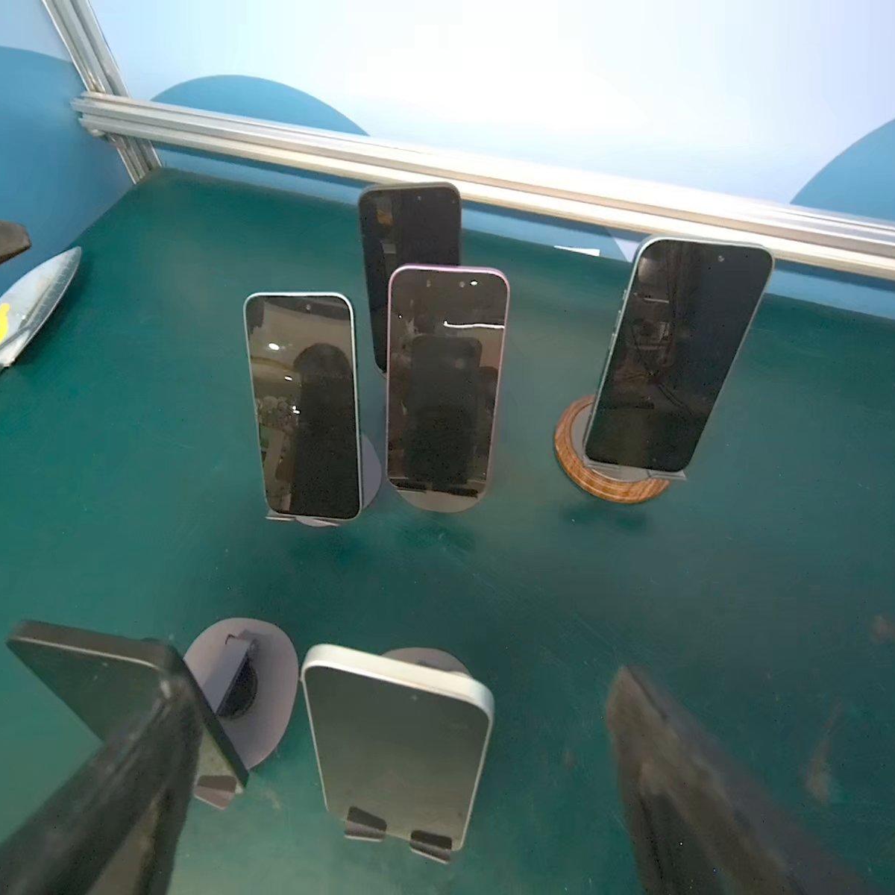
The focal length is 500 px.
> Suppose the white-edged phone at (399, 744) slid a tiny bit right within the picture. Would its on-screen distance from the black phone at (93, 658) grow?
Yes
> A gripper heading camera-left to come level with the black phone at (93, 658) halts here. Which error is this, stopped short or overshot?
Stopped short
